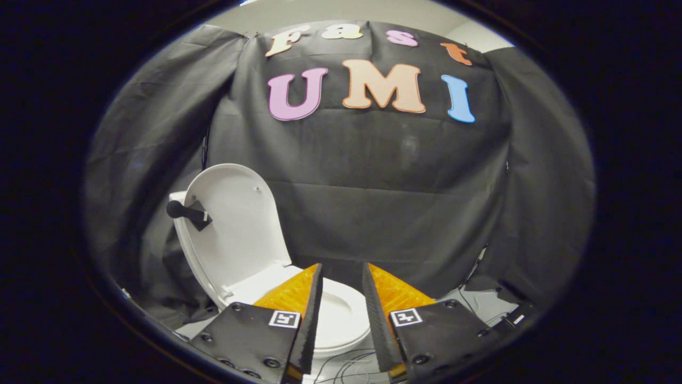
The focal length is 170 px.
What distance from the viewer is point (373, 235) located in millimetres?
775

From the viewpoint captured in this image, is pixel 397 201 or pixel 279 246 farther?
pixel 397 201

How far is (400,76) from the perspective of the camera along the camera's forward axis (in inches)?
21.42

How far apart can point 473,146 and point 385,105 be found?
459 millimetres

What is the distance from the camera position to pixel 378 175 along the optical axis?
0.71 meters

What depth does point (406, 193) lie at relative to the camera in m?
0.72

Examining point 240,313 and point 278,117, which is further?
point 278,117

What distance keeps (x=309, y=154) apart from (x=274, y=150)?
0.573 ft

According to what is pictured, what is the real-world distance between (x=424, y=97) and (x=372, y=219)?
0.68m

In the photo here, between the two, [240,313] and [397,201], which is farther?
[397,201]

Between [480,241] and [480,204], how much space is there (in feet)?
0.78

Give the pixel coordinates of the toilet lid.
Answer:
[234, 223]

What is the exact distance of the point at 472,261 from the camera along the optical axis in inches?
28.27

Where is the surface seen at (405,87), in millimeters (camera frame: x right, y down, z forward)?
(260, -547, 561)

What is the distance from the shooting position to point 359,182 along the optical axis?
733 millimetres

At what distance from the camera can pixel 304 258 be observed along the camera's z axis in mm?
849

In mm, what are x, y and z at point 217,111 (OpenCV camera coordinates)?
(-699, -553, 645)

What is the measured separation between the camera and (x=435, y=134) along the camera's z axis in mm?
620
